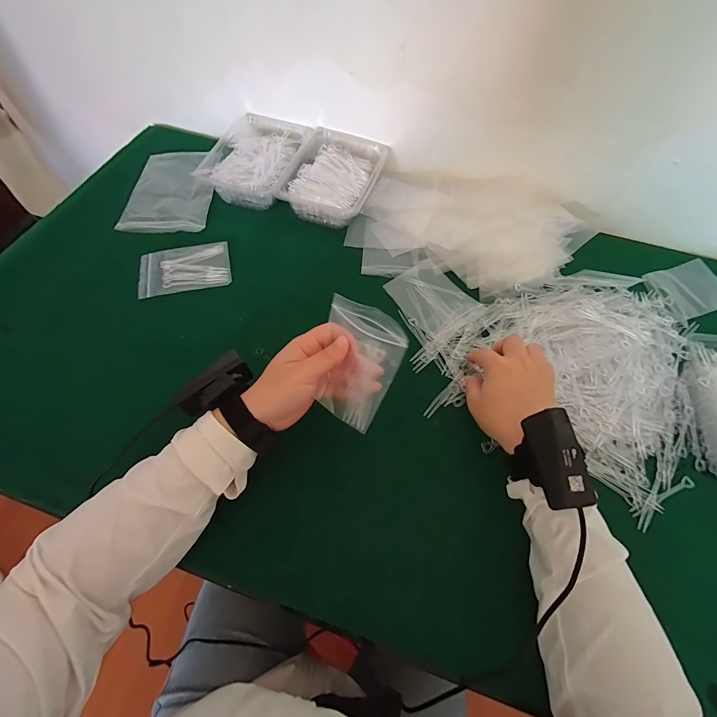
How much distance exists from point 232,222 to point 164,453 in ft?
1.220

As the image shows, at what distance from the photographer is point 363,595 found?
1.476 ft

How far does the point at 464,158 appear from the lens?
1.912ft

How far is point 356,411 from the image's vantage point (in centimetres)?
35.0

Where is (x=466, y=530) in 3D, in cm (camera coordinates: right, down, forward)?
(13.2, 21.1, 43.4)

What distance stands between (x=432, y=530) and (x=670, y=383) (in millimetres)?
328

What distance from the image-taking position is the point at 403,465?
1.638 ft

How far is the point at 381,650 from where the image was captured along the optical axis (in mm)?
415

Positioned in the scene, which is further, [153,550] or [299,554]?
[299,554]

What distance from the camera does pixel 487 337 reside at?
0.444 metres

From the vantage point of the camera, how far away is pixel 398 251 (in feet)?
1.693

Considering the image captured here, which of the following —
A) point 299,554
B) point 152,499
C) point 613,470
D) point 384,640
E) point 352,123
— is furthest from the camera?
point 352,123

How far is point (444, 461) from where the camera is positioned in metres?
0.480

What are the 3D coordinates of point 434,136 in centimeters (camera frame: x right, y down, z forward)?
(12.1, -35.5, 56.5)

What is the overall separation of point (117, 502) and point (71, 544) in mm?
41

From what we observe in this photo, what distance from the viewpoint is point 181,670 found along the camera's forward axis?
1.483 feet

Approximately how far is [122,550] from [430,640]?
1.099 ft

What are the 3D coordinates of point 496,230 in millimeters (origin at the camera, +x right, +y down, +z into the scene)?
(190, -176, 486)

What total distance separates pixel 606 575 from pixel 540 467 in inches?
3.55

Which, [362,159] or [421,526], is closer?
[421,526]

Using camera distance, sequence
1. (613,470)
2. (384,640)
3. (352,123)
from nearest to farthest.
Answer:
(613,470) < (384,640) < (352,123)

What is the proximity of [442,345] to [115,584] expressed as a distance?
15.46 inches
